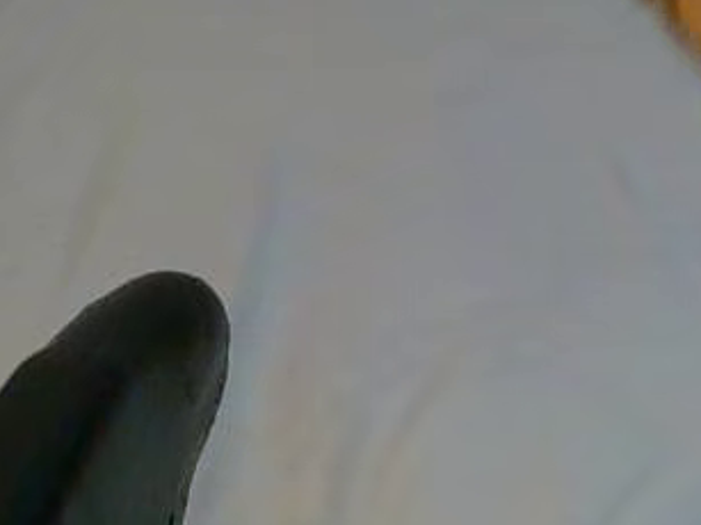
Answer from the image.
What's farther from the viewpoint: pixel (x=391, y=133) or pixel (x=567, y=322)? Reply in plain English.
Checking pixel (x=391, y=133) against pixel (x=567, y=322), the farther from the camera turns out to be pixel (x=391, y=133).
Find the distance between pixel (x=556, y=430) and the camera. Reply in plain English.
Along the camera's viewing axis, pixel (x=556, y=430) is 33.1 centimeters out.
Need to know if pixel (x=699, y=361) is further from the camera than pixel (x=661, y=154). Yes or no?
No
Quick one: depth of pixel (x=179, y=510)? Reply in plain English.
The camera sees pixel (x=179, y=510) at a depth of 9.7 centimeters.
